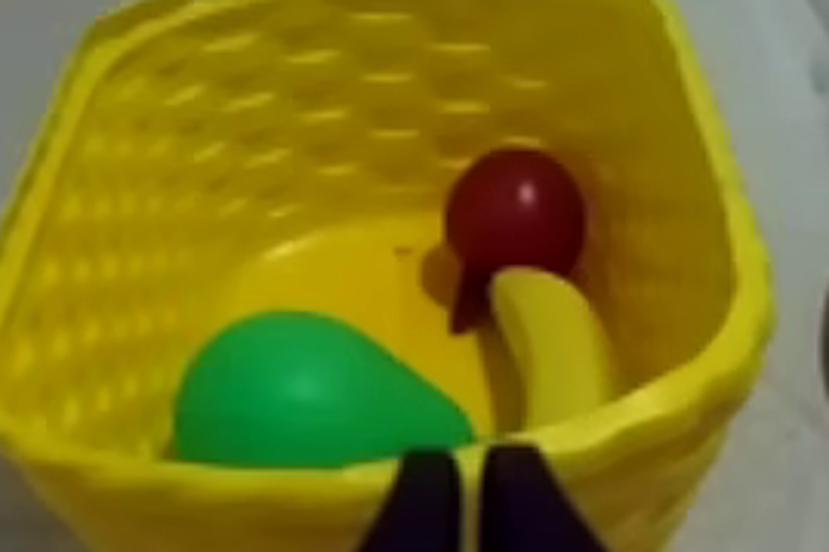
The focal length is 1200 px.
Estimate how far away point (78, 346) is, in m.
0.32
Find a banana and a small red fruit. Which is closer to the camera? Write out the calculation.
Banana: at (553, 346), depth ≈ 35.0 cm
Small red fruit: at (516, 208), depth ≈ 39.3 cm
Depths: 35.0 < 39.3
Closer: banana
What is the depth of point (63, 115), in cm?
34.9
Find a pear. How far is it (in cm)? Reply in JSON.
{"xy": [297, 393], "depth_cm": 30.5}
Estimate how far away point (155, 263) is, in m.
0.38
